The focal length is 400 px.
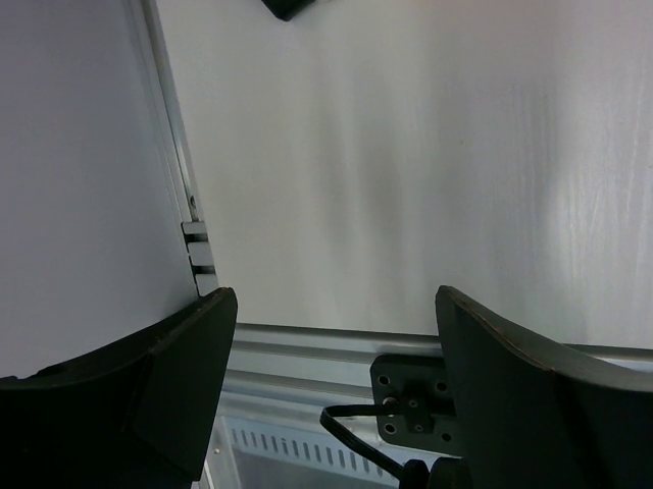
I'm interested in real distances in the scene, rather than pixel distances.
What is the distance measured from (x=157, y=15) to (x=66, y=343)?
0.255 meters

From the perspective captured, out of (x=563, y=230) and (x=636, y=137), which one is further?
(x=563, y=230)

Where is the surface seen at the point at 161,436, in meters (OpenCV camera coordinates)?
(-0.038, 0.043, 0.088)

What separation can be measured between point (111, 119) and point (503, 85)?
302mm

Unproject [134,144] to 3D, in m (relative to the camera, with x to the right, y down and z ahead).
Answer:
(-0.173, -0.088, 0.346)

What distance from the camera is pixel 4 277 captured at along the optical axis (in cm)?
26.3

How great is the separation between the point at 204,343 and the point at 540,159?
192 millimetres

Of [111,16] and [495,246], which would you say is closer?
[495,246]

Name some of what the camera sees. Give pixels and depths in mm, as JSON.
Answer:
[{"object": "aluminium rail", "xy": [307, 346], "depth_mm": 314}]

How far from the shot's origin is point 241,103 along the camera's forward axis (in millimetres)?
273

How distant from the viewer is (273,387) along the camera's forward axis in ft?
1.110

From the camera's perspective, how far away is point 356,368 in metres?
0.300

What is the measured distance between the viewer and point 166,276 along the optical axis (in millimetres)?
376

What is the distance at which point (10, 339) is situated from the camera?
0.265 meters

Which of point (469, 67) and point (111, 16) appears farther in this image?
point (111, 16)

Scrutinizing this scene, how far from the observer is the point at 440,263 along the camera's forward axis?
0.251 m

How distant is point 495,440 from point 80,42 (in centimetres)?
38.0

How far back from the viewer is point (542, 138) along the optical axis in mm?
208
